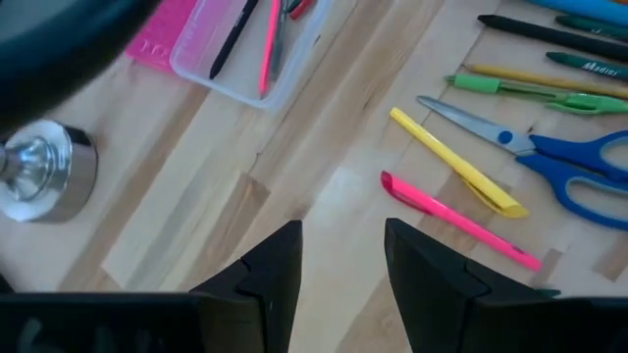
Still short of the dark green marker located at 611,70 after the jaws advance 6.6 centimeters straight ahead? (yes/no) Yes.
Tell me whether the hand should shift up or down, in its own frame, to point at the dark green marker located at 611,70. Up.
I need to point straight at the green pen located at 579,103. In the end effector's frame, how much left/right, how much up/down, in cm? Right: 19.4 centimeters, then up: 2.8 centimeters.
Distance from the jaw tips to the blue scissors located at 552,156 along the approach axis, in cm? 14.1 centimeters.
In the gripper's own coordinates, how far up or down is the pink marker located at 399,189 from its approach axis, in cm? Down: 4.6 centimeters.
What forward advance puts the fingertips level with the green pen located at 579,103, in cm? 15.4 centimeters.
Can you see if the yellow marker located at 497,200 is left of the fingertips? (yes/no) No.
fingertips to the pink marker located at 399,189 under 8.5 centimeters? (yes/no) No.
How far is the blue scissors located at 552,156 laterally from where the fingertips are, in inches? Right: 6.8 inches.
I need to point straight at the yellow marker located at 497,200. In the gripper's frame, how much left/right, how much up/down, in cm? Right: 13.2 centimeters, then down: 4.5 centimeters.
